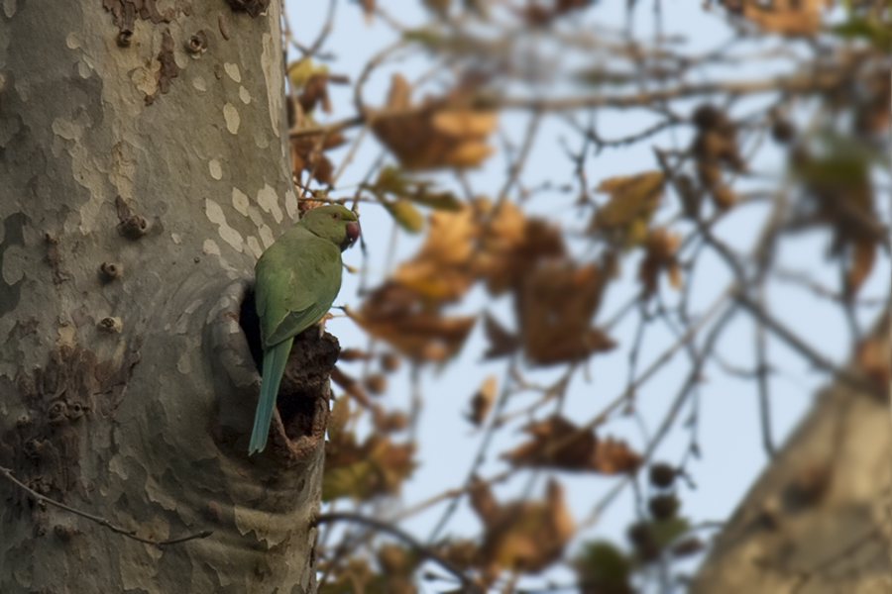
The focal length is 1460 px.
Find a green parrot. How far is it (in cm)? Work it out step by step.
Location: (295, 295)
Edge pixels: (248, 453), (327, 206)
Size in pixels = sqrt((327 - 248)**2 + (453 - 206)**2) = 259 px
Physical size ~ 37.0 cm
Distance = focal length * physical size / size in pixels = 1460 * 37.0 / 259 = 208.6 cm
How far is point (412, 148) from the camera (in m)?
2.875
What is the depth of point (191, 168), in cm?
203.2
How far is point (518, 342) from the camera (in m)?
2.530
